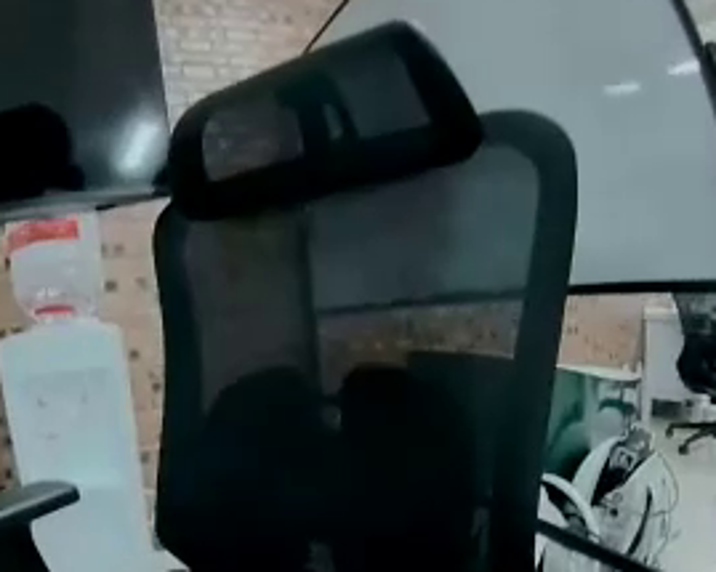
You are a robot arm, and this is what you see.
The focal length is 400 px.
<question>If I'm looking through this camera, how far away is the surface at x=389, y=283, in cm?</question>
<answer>41.9cm.</answer>
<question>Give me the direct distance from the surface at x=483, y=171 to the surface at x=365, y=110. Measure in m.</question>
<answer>0.126m.</answer>
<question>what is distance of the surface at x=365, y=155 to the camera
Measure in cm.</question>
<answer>44.2cm.</answer>
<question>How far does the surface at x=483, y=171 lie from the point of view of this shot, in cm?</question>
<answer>41.8cm.</answer>
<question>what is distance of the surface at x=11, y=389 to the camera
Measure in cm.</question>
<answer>61.9cm.</answer>
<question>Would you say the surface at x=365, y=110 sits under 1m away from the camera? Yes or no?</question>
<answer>Yes.</answer>
